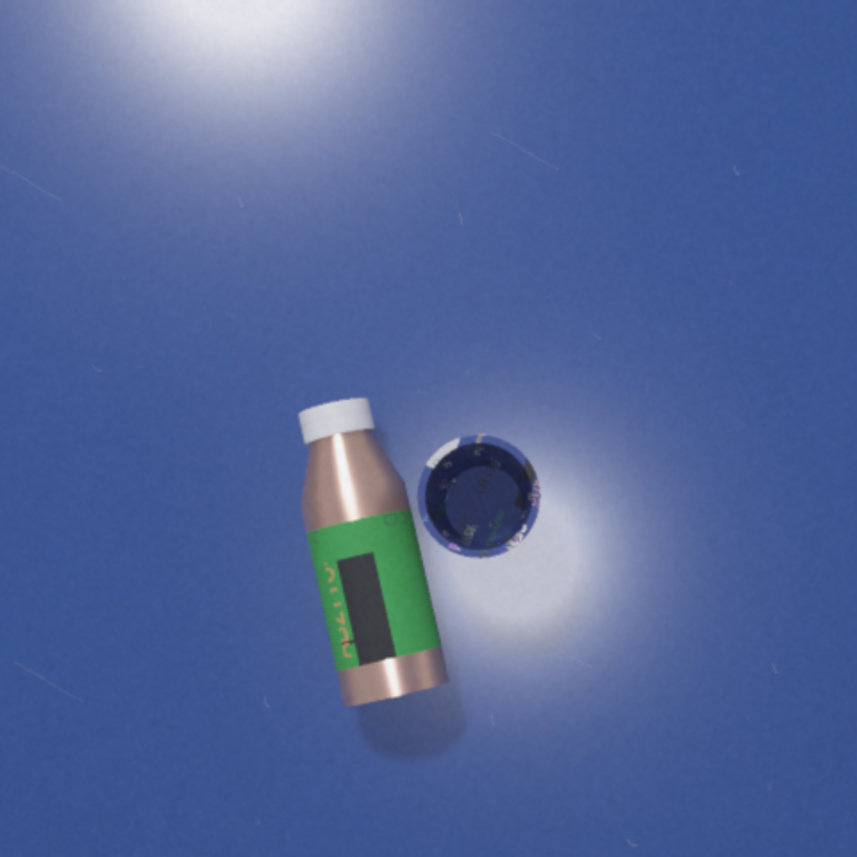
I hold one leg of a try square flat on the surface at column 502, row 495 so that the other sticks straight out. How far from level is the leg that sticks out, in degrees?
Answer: 90°
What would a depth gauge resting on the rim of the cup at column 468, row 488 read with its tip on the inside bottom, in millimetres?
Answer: 59 mm
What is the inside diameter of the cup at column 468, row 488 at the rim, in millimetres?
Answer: 43 mm
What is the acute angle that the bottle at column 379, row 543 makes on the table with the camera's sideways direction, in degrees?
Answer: 77°
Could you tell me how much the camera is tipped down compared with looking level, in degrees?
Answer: 83°
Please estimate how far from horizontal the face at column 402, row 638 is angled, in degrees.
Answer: 24°
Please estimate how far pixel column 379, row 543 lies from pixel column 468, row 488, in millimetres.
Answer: 56 mm
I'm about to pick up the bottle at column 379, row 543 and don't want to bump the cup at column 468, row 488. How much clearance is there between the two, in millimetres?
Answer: 8 mm
